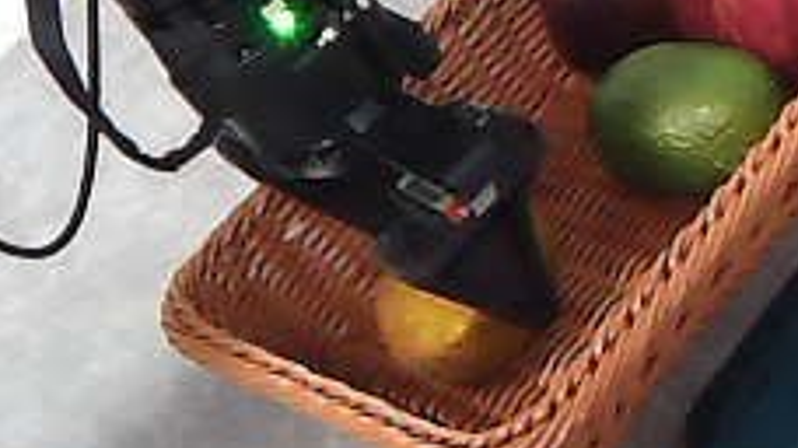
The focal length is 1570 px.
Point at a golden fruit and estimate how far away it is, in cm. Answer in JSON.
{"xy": [442, 334], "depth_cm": 53.2}
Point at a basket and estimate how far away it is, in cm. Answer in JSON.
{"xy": [586, 421], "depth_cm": 49.1}
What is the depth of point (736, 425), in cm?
51.9
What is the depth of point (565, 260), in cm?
58.6
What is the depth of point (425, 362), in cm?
54.2
